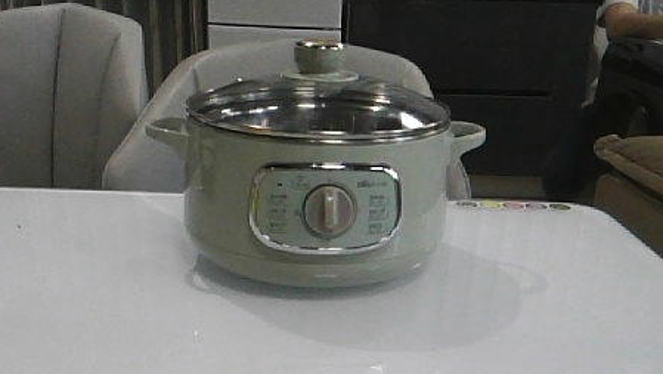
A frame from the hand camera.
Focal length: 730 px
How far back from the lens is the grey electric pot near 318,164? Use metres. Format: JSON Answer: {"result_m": 0.563}
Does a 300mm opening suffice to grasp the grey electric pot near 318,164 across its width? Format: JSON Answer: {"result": true}
